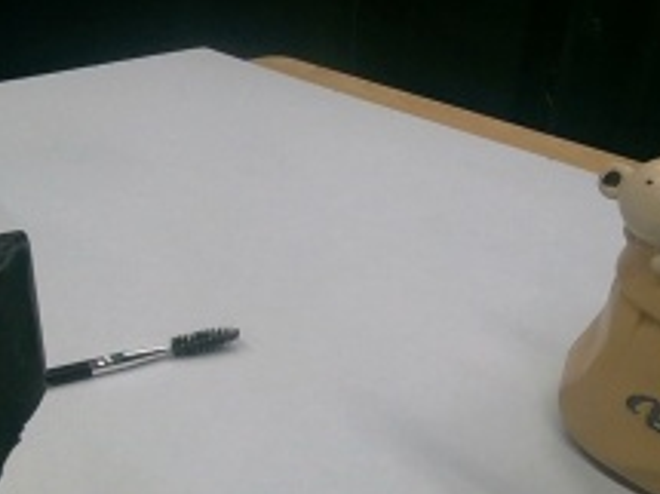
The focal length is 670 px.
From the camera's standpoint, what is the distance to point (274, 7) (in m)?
1.552

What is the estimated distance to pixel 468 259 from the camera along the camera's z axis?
33.5 centimetres

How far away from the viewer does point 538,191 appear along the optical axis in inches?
15.98

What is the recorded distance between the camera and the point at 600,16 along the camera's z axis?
1492 millimetres

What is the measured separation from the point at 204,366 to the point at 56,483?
6.8 cm

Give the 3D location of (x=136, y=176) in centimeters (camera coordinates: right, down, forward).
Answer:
(-11.8, -4.3, 39.9)

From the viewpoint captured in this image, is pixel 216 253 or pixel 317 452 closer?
pixel 317 452

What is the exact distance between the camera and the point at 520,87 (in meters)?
1.579

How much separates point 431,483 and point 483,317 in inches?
3.81

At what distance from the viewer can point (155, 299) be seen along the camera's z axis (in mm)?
289

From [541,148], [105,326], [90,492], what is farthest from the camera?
[541,148]

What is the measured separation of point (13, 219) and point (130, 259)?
0.079 meters

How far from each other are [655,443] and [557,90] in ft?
4.796

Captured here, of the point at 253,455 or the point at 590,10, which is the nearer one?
the point at 253,455

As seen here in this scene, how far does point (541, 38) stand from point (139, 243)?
4.588ft

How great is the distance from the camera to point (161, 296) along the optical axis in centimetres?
29.2

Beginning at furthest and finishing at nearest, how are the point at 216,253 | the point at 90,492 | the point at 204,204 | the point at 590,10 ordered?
1. the point at 590,10
2. the point at 204,204
3. the point at 216,253
4. the point at 90,492

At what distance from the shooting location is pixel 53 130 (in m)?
0.457

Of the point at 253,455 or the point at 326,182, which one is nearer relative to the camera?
the point at 253,455

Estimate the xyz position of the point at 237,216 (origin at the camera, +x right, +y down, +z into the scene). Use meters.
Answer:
(-0.050, -0.017, 0.362)

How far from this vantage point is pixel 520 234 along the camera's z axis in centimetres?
35.8

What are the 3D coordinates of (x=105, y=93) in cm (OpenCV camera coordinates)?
(-18.5, -12.6, 53.4)
